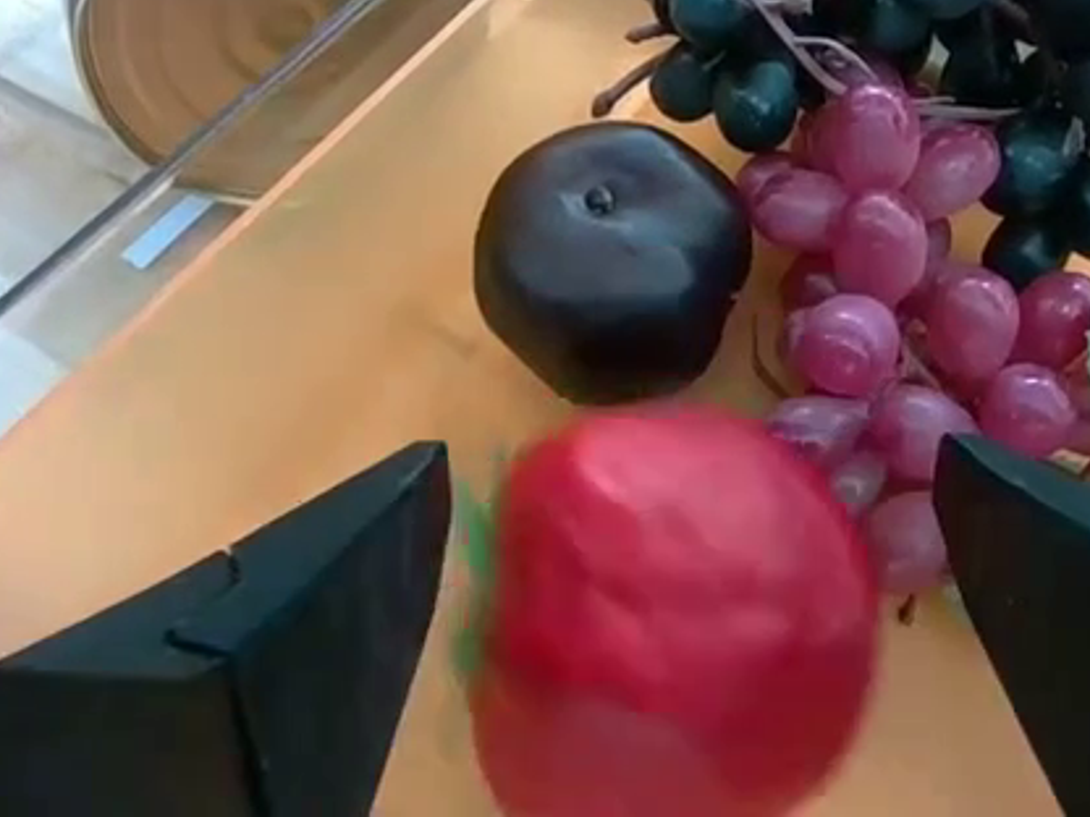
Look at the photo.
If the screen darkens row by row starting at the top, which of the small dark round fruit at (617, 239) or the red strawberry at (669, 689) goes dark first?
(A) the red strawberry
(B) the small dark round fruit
B
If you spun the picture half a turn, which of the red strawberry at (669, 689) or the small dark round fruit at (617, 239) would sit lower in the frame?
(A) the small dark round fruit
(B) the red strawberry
A
